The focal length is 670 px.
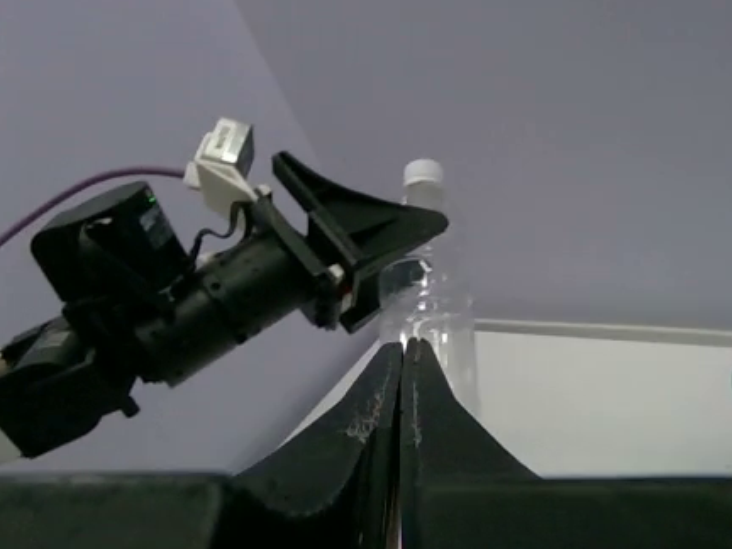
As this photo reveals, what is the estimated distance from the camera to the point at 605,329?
0.940 m

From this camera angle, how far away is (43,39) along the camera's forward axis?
84.1 centimetres

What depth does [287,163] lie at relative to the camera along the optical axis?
43.6 cm

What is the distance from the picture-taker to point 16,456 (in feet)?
1.390

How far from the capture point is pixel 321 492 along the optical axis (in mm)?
73

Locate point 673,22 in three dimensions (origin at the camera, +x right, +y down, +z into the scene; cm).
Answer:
(32.0, -26.3, 66.6)

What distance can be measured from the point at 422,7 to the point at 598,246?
1.289 feet

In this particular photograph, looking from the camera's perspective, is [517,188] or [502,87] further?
[517,188]

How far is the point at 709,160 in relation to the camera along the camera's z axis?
0.727 meters

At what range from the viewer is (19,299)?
0.837 m

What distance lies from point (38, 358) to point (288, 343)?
70.9cm

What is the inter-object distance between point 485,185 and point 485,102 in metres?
0.131

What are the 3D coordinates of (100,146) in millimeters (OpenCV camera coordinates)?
(-340, -165, 896)

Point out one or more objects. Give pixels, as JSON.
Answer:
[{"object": "clear bottle", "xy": [439, 304]}]

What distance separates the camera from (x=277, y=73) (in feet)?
3.577

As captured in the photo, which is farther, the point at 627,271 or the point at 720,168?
the point at 627,271

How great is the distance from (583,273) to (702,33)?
380mm

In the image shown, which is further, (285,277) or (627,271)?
(627,271)
